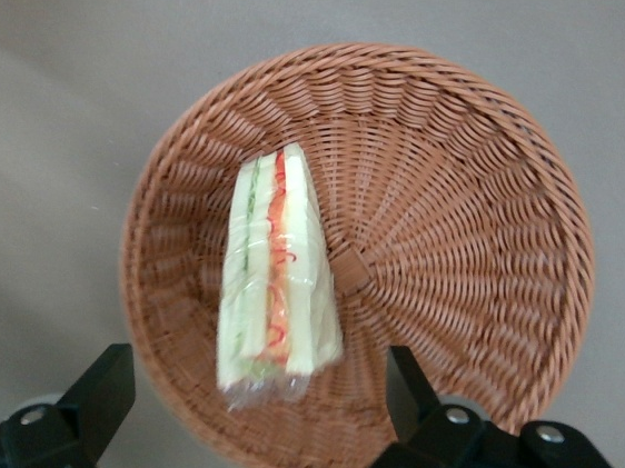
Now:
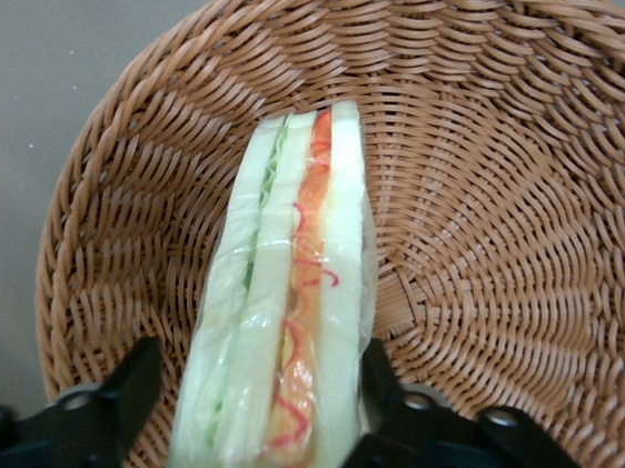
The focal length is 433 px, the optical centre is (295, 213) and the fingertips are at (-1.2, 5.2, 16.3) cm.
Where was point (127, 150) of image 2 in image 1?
[161, 202]
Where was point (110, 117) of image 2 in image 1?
[147, 184]
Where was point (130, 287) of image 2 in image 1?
[179, 289]
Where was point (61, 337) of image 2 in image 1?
[143, 326]
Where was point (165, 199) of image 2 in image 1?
[190, 227]
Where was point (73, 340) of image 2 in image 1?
[152, 327]
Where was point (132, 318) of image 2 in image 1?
[184, 309]
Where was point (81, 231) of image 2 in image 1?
[143, 258]
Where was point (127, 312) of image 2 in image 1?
[180, 306]
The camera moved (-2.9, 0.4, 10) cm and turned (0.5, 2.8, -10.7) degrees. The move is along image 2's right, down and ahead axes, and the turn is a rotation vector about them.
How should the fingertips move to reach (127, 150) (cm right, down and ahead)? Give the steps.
Same point in image 1: (161, 202)
Lens distortion: small
Corrected for the turn = (161, 202) rotated by (-0.5, -2.8, 10.7) degrees = (142, 179)
Disparity in y = 179 - 150 = 29 px
Pixels from centre = 179 - 213 = -34 px
Depth = (focal length · move down - pixels from centre · move ahead) / disparity = (433 · 0.4 - (-34) · 10) / 29 = (173.2 - (-340)) / 29 = 513.2 / 29 = 17.7 cm
Right of the camera = (x - centre x) · depth / focal length = (127 - 295) · 17.7 / 433 = -6.9 cm
Down from the camera = (y - centre y) · depth / focal length = (150 - 213) · 17.7 / 433 = -2.6 cm
Offset = (right, down, depth) - fingertips = (-6.9, -2.6, 17.7) - (-1.2, 5.2, 16.3) = (-5.7, -7.8, 1.4) cm
If I closed now, would that point be between the fingertips? no
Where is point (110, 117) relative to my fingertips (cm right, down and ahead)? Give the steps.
Same point in image 1: (147, 184)
Lens distortion: small
Corrected for the turn = (147, 184) rotated by (-0.5, -2.8, 10.7) degrees = (131, 158)
Disparity in y = 158 - 117 = 41 px
Pixels from centre = 158 - 213 = -55 px
Depth = (focal length · move down - pixels from centre · move ahead) / disparity = (433 · 0.4 - (-55) · 10) / 41 = (173.2 - (-550)) / 41 = 723.2 / 41 = 17.6 cm
Right of the camera = (x - centre x) · depth / focal length = (110 - 295) · 17.6 / 433 = -7.5 cm
Down from the camera = (y - centre y) · depth / focal length = (117 - 213) · 17.6 / 433 = -3.9 cm
Offset = (right, down, depth) - fingertips = (-7.5, -3.9, 17.6) - (-1.2, 5.2, 16.3) = (-6.3, -9.1, 1.3) cm
If I closed now, would that point be between the fingertips? no
